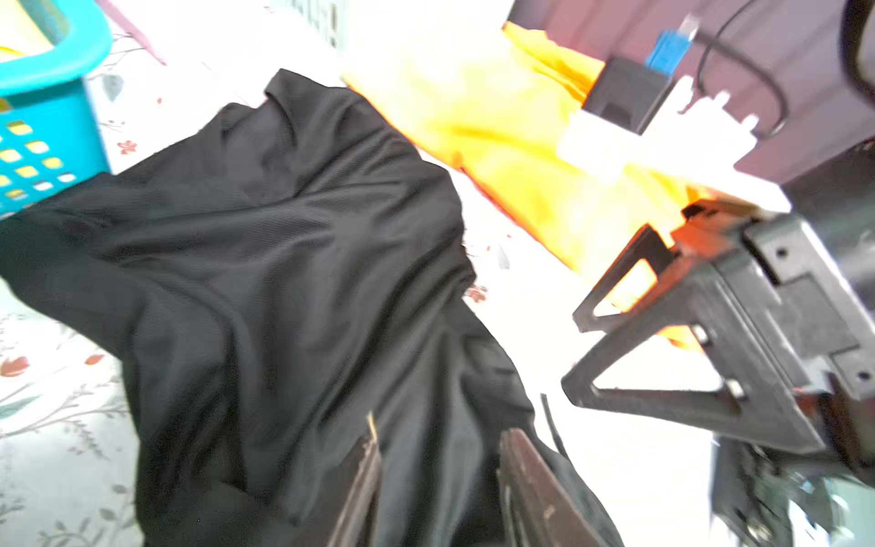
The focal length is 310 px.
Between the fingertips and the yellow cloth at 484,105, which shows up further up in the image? the yellow cloth at 484,105
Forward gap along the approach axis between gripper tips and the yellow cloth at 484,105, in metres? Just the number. 0.348
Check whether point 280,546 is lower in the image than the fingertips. yes
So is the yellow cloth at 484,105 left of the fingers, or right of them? right
